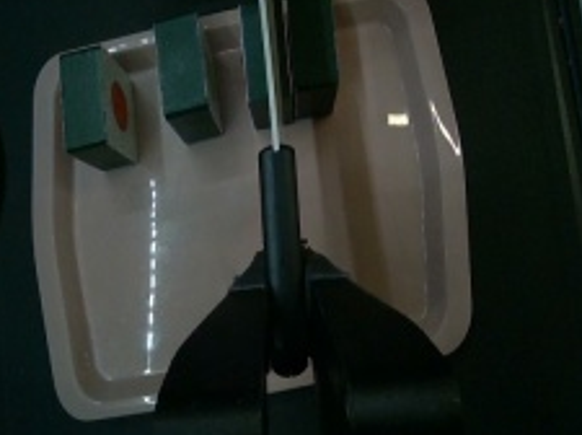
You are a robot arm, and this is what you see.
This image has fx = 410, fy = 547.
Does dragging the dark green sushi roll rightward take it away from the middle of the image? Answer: No.
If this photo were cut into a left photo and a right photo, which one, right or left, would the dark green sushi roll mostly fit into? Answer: Left.
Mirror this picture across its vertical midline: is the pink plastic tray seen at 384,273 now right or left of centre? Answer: Left.
